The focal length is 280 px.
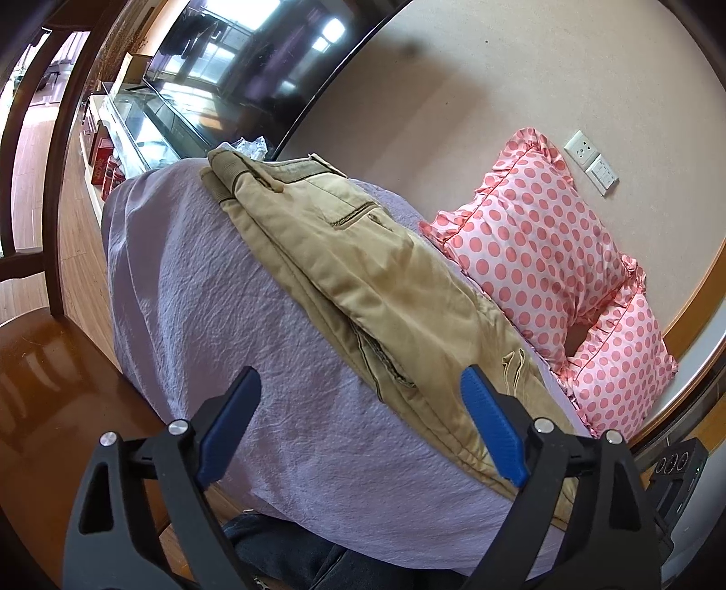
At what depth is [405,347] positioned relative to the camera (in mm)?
132

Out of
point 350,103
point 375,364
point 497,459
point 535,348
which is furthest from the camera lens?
point 350,103

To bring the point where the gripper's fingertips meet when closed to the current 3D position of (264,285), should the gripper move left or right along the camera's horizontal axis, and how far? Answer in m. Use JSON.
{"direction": "left", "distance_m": 0.058}

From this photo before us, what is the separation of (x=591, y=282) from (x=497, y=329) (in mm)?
437

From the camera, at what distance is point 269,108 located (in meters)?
0.613

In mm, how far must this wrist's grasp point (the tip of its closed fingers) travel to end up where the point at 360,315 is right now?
26

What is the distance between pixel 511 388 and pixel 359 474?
0.642 feet

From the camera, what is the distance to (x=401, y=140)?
2.224ft

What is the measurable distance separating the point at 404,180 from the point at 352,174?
15.6 cm

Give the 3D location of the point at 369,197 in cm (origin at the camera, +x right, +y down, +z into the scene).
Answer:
(0.6, -9.6, 26.0)

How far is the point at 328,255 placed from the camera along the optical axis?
0.460 feet

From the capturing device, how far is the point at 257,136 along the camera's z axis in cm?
65.3

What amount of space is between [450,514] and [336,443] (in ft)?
0.364

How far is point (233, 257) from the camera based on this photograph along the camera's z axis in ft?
0.520

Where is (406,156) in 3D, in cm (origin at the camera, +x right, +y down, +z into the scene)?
(12.1, -38.1, 68.8)

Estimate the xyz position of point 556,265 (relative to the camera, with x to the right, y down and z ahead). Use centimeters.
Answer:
(43.1, -6.8, 51.0)

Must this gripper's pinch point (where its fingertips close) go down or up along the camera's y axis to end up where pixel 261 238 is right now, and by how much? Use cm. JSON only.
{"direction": "up", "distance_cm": 6.7}

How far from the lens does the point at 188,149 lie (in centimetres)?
79.2

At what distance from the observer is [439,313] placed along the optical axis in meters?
0.205

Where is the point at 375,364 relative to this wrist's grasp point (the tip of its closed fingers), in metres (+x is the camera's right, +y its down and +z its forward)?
(0.007, 0.000, 0.009)

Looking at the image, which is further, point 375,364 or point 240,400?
point 375,364

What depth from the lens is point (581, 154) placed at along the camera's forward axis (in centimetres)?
49.4

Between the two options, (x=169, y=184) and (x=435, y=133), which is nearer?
(x=169, y=184)

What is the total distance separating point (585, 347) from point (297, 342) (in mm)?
765

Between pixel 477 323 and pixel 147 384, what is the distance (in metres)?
0.378

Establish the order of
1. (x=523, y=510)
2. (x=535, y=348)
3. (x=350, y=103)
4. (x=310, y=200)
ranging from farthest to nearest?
(x=350, y=103) → (x=535, y=348) → (x=310, y=200) → (x=523, y=510)

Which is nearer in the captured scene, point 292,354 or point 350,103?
point 292,354
